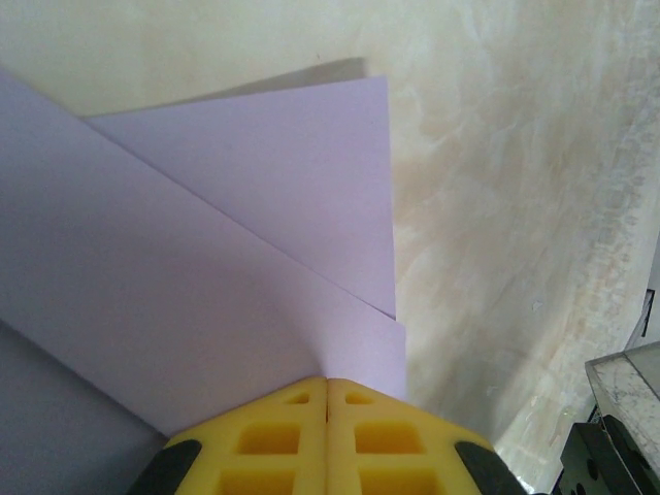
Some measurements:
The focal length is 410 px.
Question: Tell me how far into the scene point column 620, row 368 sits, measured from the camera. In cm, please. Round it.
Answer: 10 centimetres.

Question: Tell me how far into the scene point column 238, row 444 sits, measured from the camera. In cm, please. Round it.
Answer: 7 centimetres.

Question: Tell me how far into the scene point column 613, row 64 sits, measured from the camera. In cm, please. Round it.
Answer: 21 centimetres.

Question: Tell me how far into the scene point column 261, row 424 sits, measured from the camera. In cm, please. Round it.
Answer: 7 centimetres.

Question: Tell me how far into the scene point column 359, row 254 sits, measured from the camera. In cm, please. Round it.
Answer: 9 centimetres.

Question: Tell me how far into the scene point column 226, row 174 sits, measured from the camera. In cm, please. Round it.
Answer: 7 centimetres.

